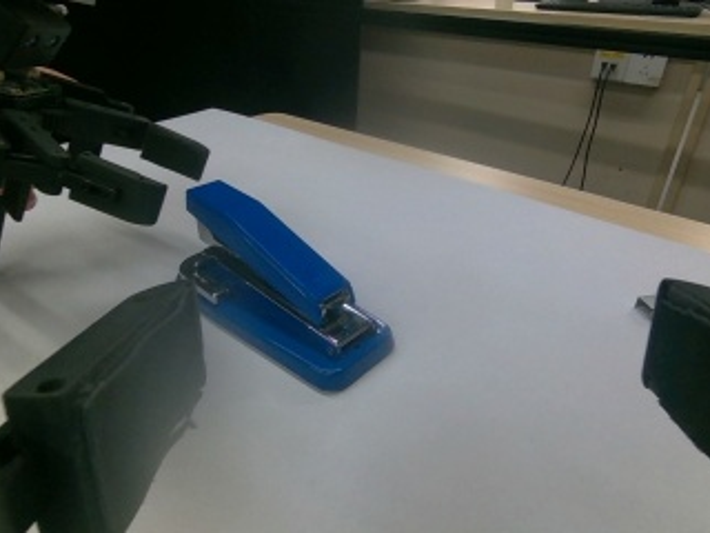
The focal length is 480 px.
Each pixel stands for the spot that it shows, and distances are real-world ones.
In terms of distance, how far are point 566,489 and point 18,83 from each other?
32.3 centimetres

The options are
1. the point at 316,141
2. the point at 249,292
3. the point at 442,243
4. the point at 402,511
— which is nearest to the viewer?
the point at 402,511

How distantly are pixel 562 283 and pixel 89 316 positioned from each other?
275mm

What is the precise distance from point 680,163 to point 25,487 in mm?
1550

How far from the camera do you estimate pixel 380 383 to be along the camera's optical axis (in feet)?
0.737

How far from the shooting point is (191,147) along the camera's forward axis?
31.3cm

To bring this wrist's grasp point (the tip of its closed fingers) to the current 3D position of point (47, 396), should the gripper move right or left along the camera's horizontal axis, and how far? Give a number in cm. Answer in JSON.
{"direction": "left", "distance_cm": 5.0}

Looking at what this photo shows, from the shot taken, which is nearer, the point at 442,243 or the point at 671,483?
the point at 671,483

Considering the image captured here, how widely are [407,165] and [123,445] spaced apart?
42.7cm

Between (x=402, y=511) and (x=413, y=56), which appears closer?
(x=402, y=511)

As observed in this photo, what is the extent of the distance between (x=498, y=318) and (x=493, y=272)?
0.161ft

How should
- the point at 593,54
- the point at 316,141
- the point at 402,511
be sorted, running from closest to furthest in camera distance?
the point at 402,511, the point at 316,141, the point at 593,54

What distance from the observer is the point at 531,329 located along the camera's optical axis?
25.6 cm

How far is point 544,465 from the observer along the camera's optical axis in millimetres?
185

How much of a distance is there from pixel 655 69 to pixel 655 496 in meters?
1.346

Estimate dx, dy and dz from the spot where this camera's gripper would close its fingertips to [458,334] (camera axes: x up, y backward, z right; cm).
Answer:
(-2.9, -14.2, 4.1)

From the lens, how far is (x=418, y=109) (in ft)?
5.322

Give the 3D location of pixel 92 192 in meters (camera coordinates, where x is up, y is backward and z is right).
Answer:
(0.034, -0.229, -0.121)

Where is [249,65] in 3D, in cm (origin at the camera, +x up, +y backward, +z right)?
(46.0, -111.3, -23.9)

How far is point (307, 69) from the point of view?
1255 mm

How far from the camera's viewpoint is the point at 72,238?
34.7 centimetres

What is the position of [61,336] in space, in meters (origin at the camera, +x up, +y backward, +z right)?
(-0.036, -0.256, -0.152)

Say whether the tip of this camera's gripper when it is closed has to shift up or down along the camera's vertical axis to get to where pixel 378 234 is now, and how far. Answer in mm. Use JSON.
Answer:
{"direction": "up", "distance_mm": 30}

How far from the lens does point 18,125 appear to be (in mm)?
227

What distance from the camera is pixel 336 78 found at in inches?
53.23

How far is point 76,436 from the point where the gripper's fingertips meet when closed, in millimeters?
73

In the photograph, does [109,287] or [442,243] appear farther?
[442,243]
